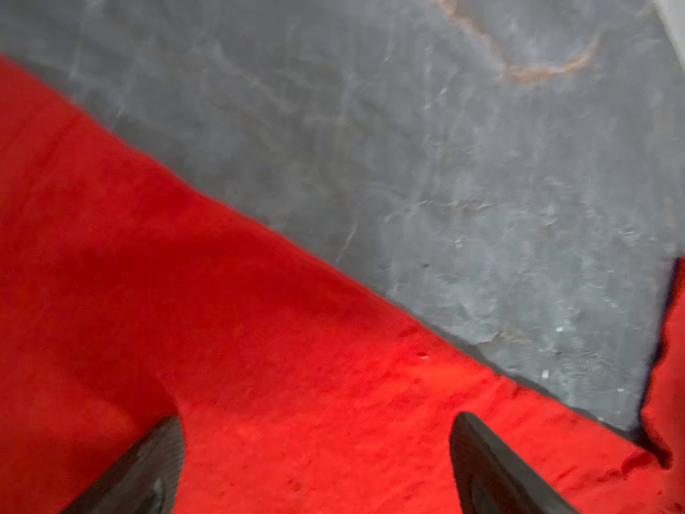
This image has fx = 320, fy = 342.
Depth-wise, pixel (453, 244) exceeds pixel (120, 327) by 0.061 m.
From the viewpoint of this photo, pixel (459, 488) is 0.089 m away.
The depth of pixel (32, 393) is 0.073 m.
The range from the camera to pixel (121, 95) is 0.080 m.
